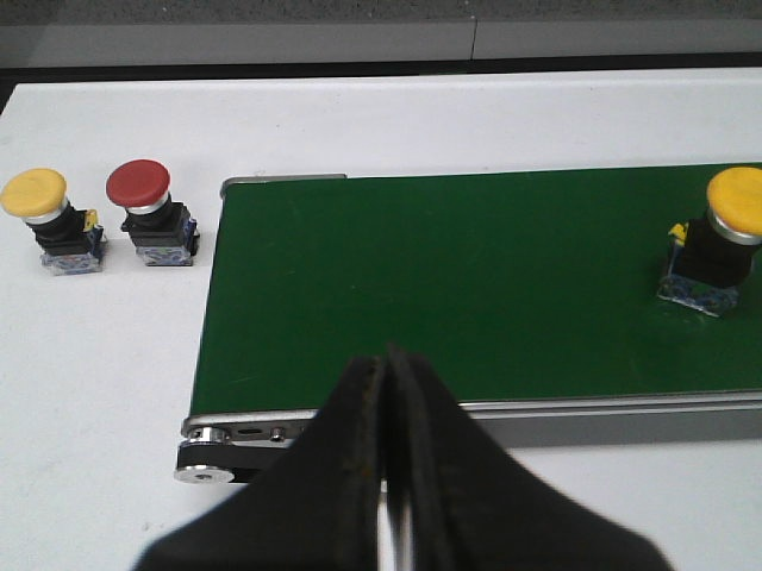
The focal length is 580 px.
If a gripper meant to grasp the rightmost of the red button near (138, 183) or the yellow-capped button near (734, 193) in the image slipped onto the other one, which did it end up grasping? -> the red button
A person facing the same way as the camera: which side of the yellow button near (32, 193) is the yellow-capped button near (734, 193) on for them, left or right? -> right
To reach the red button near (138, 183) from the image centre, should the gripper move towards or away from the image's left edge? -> towards
